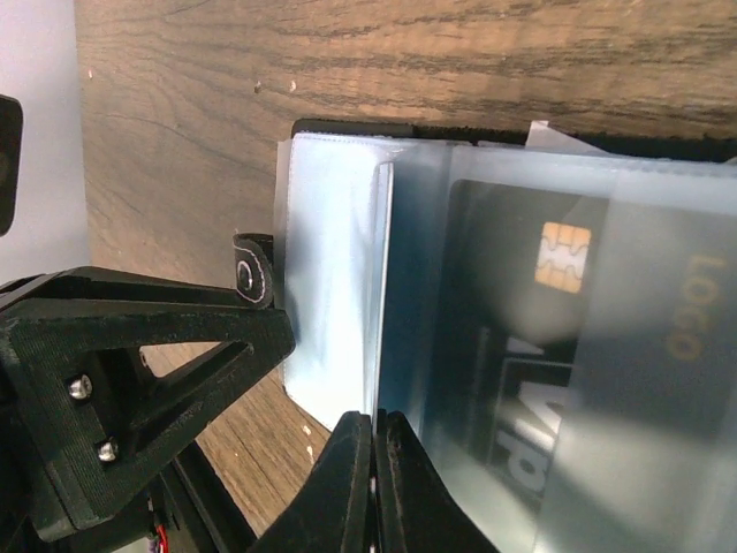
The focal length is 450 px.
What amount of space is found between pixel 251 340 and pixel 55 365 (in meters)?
0.053

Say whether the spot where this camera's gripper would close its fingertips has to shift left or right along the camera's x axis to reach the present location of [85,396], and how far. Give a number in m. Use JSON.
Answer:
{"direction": "left", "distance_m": 0.081}

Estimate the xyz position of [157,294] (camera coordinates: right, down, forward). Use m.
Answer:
(-0.075, 0.006, 0.162)

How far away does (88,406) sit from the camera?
0.126m

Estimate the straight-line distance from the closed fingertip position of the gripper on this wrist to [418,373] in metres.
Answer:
0.022

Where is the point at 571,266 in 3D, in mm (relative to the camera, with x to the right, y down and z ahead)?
(36, -2, 78)

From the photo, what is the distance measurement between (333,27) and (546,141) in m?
0.082

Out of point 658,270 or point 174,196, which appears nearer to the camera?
point 658,270

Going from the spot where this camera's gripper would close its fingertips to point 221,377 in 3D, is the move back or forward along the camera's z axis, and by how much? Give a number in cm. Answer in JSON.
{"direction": "forward", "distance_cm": 5.2}

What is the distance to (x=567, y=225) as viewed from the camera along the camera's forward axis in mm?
78

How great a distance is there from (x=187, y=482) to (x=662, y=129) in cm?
32.7

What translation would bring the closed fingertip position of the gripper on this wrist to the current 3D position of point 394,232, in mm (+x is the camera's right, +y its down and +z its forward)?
(5, -45, 14)

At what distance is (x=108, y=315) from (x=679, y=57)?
14.1cm

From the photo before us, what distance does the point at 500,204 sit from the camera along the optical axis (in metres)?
0.090

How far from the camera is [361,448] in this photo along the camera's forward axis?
76 millimetres

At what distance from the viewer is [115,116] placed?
0.340 metres

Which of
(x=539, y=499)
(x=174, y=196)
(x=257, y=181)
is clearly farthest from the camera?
(x=174, y=196)

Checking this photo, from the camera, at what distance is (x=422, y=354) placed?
0.110 m

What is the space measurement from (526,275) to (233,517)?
25.7cm

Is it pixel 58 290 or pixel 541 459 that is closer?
pixel 541 459

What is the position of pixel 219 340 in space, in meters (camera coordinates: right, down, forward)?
(-0.046, 0.020, 0.141)

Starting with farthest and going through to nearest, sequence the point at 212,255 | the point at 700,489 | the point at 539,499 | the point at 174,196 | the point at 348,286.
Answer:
the point at 174,196 → the point at 212,255 → the point at 348,286 → the point at 539,499 → the point at 700,489

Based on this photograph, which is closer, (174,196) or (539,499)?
(539,499)

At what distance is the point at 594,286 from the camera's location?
0.075 meters

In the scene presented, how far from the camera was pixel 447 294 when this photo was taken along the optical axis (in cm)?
10.4

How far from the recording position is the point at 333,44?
138 millimetres

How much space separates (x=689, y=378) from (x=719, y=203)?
1.00 inches
